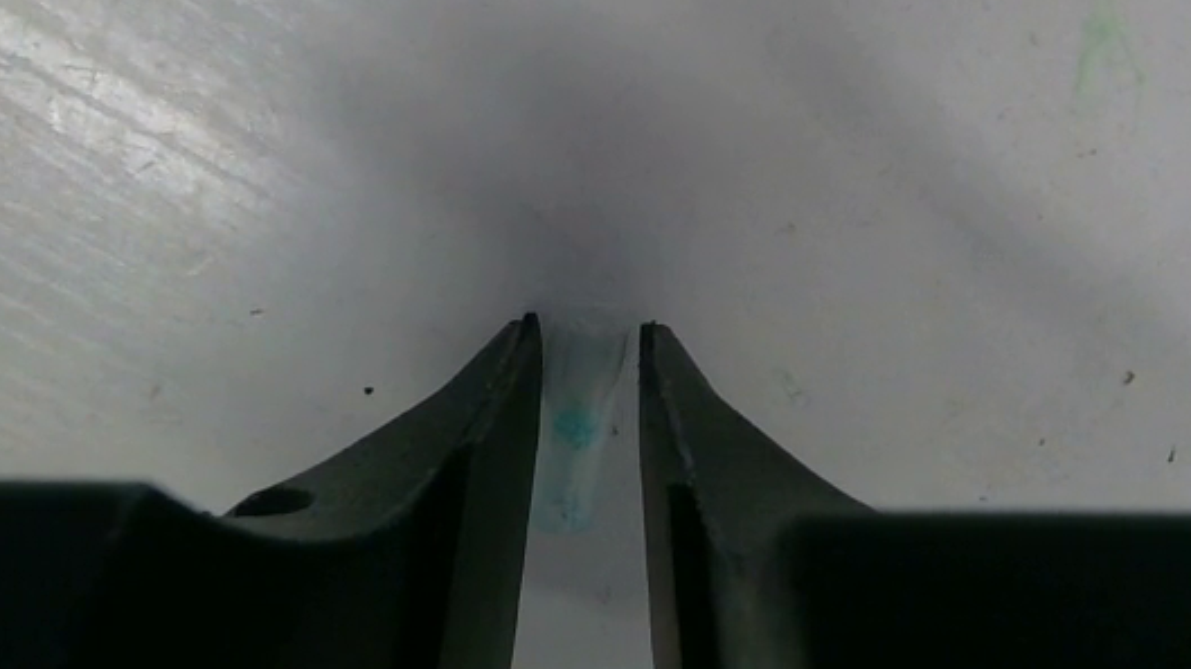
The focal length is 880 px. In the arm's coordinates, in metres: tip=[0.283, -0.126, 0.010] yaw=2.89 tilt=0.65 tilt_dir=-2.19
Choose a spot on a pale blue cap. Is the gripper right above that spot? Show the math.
Pale blue cap: pixel (579, 415)
Spot straight below the gripper: (582, 330)
Gap right in the picture ≈ 0.000 m
Gap up in the picture ≈ -0.016 m
Picture right, in the arm's axes = (cos(yaw), sin(yaw)) = (cos(2.89), sin(2.89)) = (-0.969, 0.249)
Picture up, in the arm's axes = (-sin(yaw), cos(yaw)) = (-0.249, -0.969)
Move = gap right * picture right + gap up * picture up = 0.000 * (-0.969, 0.249) + (-0.016) * (-0.249, -0.969) = (0.004, 0.016) m
Goal = tip + move = (0.283, -0.126) + (0.004, 0.016) = (0.287, -0.110) m
Length of the move = sqrt(0.004^2 + 0.016^2) = 0.016 m
Lined up (within 0.02 m)? 0.016 < 0.02, so yes
